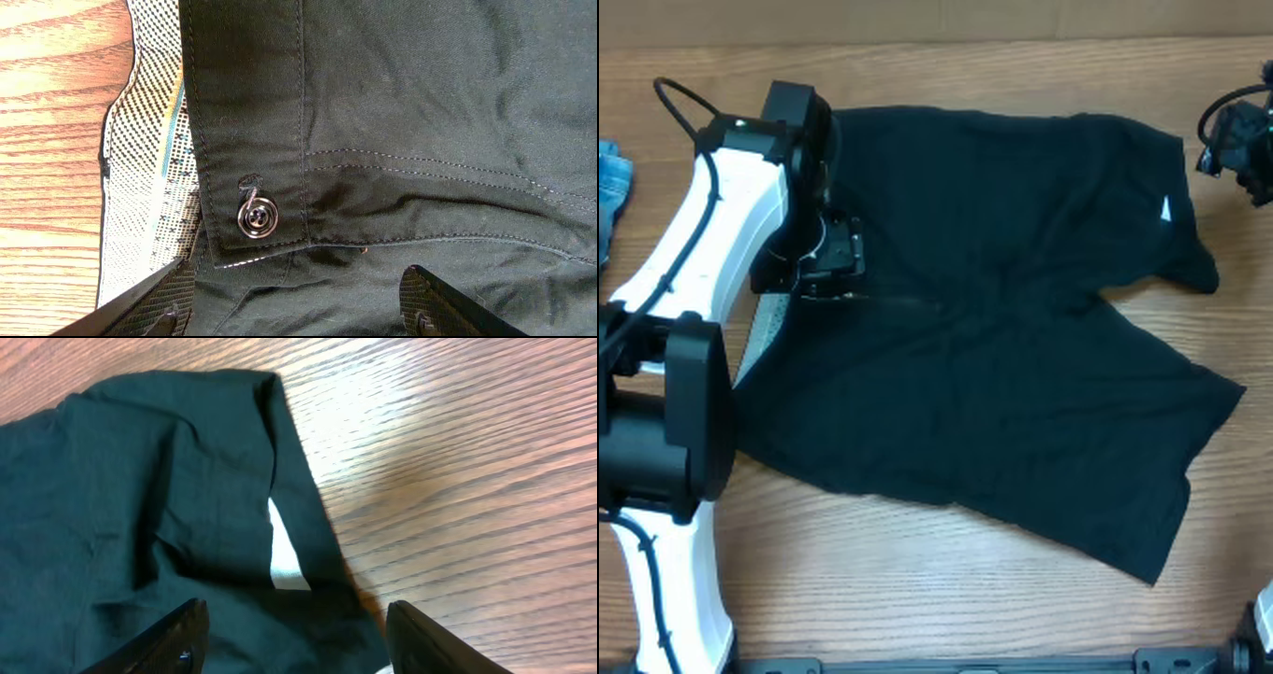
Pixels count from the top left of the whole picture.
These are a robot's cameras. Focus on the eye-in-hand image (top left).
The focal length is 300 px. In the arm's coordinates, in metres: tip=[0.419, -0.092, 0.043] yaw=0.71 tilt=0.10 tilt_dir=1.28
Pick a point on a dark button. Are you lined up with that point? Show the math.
Dark button: pixel (255, 220)
Where the gripper would land: (288, 202)
Gap right in the picture ≈ -0.015 m
Gap up in the picture ≈ -0.007 m
Picture right, in the arm's axes = (cos(yaw), sin(yaw)) = (cos(0.71), sin(0.71)) = (0.758, 0.652)
Picture up, in the arm's axes = (-sin(yaw), cos(yaw)) = (-0.652, 0.758)
Move = gap right × picture right + gap up × picture up = -0.015 × (0.758, 0.652) + (-0.007) × (-0.652, 0.758) = (-0.007, -0.015) m
New position = tip + move = (0.419, -0.092) + (-0.007, -0.015) = (0.412, -0.107) m
Length of the move = √((-0.007)² + (-0.015)²) = 0.017 m
Lined up (within 0.02 m)? 0.017 < 0.02, so yes
